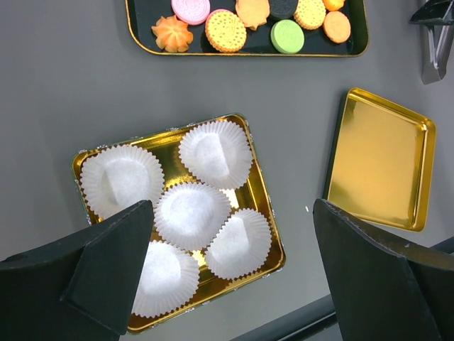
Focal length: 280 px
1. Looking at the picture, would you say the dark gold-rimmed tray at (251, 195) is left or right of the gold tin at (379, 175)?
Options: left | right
left
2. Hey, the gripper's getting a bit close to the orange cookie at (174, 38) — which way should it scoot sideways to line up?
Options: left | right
left
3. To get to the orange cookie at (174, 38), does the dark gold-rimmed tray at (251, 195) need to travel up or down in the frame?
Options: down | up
up
